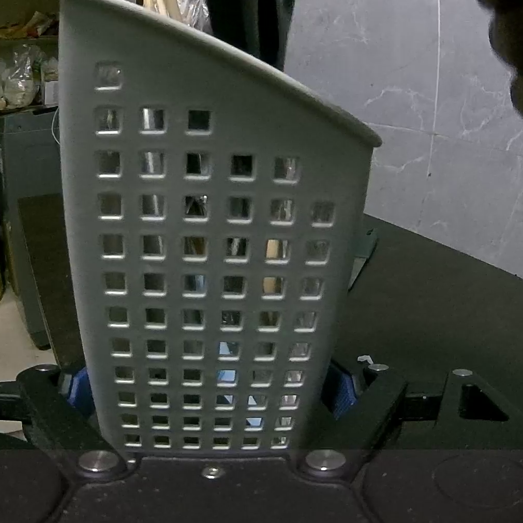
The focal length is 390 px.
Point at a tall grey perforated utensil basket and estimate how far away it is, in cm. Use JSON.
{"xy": [215, 187], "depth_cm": 8.1}
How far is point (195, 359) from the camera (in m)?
0.097
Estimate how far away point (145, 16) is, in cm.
6.7
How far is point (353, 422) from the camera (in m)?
0.071
